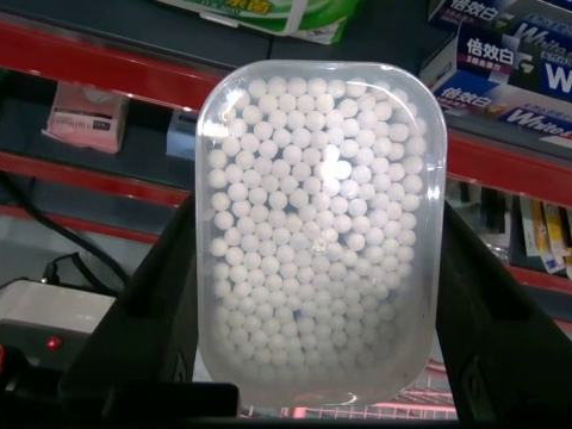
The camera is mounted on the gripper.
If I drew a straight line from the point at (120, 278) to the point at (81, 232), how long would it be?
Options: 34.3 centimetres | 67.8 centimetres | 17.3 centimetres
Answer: 17.3 centimetres
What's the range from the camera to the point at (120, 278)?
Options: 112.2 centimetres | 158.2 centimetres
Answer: 112.2 centimetres
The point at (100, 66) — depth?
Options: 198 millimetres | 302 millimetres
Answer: 302 millimetres
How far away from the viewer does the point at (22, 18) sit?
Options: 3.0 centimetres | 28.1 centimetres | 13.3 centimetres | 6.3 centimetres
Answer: 28.1 centimetres
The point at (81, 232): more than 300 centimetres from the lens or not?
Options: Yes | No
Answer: No
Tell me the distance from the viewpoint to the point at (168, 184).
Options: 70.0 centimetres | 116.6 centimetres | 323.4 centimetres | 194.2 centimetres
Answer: 70.0 centimetres
